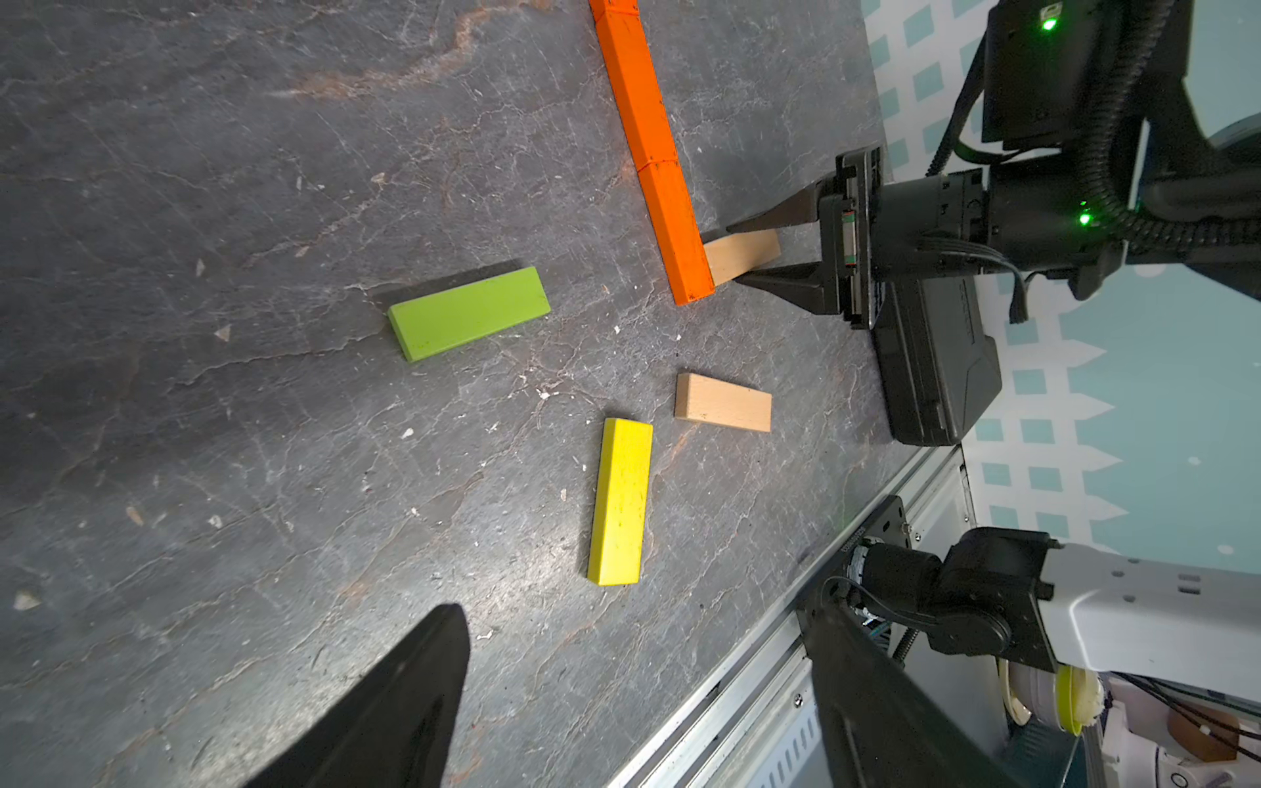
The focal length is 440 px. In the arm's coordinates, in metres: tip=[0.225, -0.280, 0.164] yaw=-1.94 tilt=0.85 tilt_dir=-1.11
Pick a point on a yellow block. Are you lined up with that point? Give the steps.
Yellow block: pixel (628, 436)
Where the gripper would land if it went straight down: (448, 525)
Gap right in the picture ≈ 0.097 m
Gap up in the picture ≈ 0.041 m
Picture right, in the arm's axes = (cos(yaw), sin(yaw)) = (cos(-1.94), sin(-1.94)) = (-0.361, -0.933)
Picture up, in the arm's axes = (-sin(yaw), cos(yaw)) = (0.933, -0.361)
Move = gap right × picture right + gap up × picture up = 0.097 × (-0.361, -0.933) + 0.041 × (0.933, -0.361) = (0.003, -0.105) m
Target = tip + move = (0.225, -0.280) + (0.003, -0.105) = (0.228, -0.385) m
Distance to move = √(0.003² + (-0.105)²) = 0.105 m
Lined up (within 0.02 m)? 0.105 ≥ 0.02, so no
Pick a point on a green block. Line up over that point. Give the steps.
Green block: pixel (440, 321)
Where the gripper would land if it went straight down: (448, 525)
Gap right in the picture ≈ -0.012 m
Gap up in the picture ≈ 0.091 m
Picture right, in the arm's axes = (cos(yaw), sin(yaw)) = (cos(-1.94), sin(-1.94)) = (-0.361, -0.933)
Picture up, in the arm's axes = (-sin(yaw), cos(yaw)) = (0.933, -0.361)
Move = gap right × picture right + gap up × picture up = -0.012 × (-0.361, -0.933) + 0.091 × (0.933, -0.361) = (0.089, -0.022) m
Target = tip + move = (0.225, -0.280) + (0.089, -0.022) = (0.314, -0.302) m
Distance to move = √(0.089² + (-0.022)²) = 0.092 m
Lined up already (within 0.02 m)? 0.092 ≥ 0.02, so no
